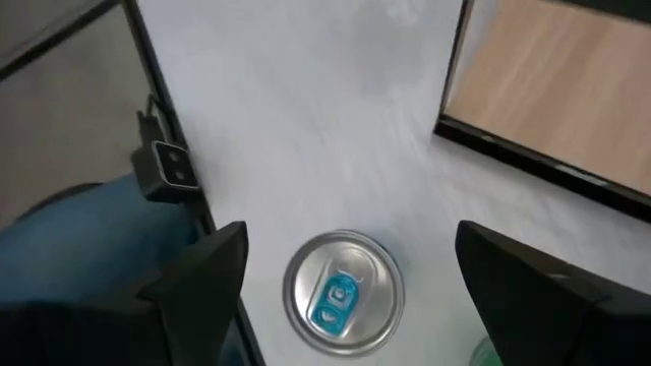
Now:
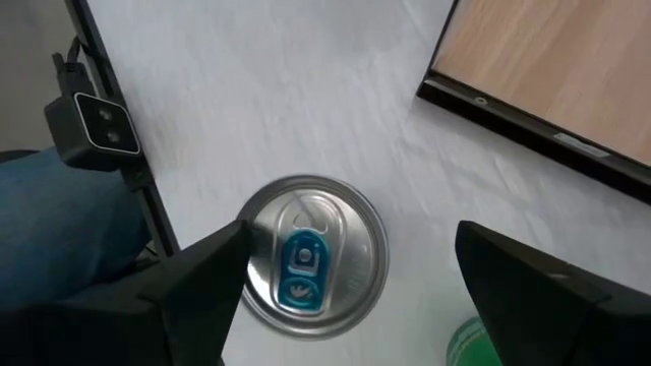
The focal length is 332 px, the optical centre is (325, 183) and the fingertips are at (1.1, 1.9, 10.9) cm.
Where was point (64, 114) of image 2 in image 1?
[145, 159]
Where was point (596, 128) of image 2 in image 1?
[592, 160]
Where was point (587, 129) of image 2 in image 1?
[583, 161]
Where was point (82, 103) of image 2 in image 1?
[159, 149]
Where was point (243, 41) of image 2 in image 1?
[283, 90]
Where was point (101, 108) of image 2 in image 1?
[170, 152]
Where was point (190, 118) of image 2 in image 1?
[239, 156]
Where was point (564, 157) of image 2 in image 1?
[570, 184]
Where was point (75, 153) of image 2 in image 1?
[153, 189]
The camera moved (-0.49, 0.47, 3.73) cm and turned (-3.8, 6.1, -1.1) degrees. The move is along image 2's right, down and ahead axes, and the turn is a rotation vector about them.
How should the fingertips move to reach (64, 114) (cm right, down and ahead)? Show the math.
In image 1: (145, 159)
Lens distortion: small, but the point shifts too little to triangulate reliably
Depth ≈ 21.4 cm
Right of the camera ≈ -17.0 cm
Down from the camera ≈ -4.5 cm
Offset = (right, down, depth) - fingertips = (-17.0, -4.5, 21.4) - (1.1, 1.9, 10.9) = (-18.1, -6.4, 10.5) cm
Between the fingers? no
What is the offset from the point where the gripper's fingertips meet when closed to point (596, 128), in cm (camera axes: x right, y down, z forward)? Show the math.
In image 1: (592, 160)
Lens distortion: small
Corrected for the turn = (592, 160) rotated by (3.8, -6.1, 1.1) degrees = (540, 145)
Disparity in x = 540 - 596 = -56 px
Pixels from centre = 540 - 325 = 215 px
Depth = (focal length × move right - pixels from centre × move ahead) / disparity = (332 × (-0.49) - 215 × 3.73) / (-56) = (-162.68 - 801.95) / (-56) = -964.63 / (-56) = 17.2 cm
Right of the camera ≈ 14.3 cm
Down from the camera ≈ -2.9 cm
Offset = (right, down, depth) - fingertips = (14.3, -2.9, 17.2) - (1.1, 1.9, 10.9) = (13.2, -4.8, 6.3) cm
Between the fingers? no
